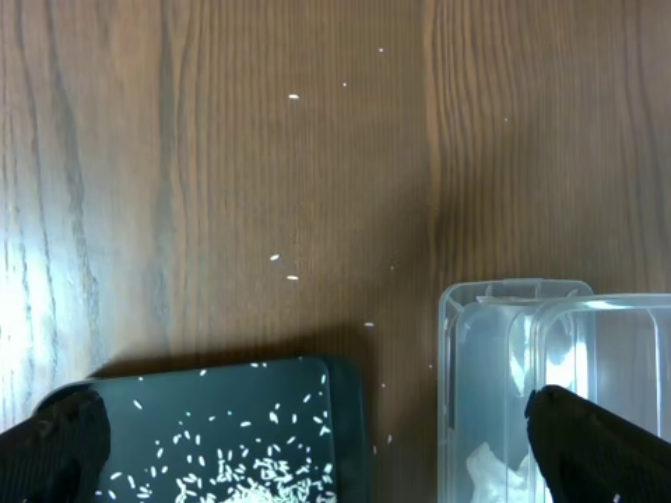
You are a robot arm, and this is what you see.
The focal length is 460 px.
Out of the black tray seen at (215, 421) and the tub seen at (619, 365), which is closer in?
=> The black tray.
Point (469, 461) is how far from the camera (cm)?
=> Roughly 33.6cm.
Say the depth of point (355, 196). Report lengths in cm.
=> Roughly 33.2cm.
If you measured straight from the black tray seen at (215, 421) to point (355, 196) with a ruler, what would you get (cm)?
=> Roughly 18.2cm.
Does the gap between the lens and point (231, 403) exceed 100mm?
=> Yes.
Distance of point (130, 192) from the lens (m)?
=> Roughly 0.284m.
